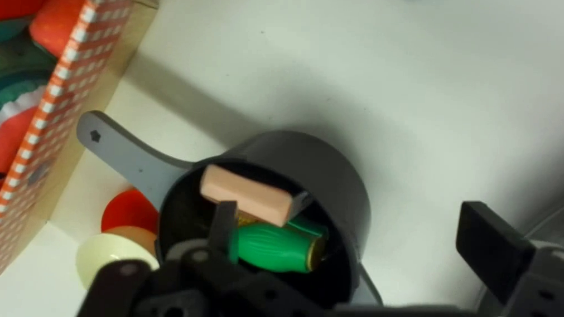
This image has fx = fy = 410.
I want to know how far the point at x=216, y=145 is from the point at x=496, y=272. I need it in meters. 0.204 meters
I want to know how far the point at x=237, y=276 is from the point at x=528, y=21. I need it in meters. 0.218 meters
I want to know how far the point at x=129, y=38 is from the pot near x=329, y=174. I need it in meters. 0.147 meters
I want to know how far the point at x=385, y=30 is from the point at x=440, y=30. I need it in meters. 0.030 meters
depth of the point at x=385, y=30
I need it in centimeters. 24.5 centimeters
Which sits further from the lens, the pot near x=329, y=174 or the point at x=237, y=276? The pot near x=329, y=174
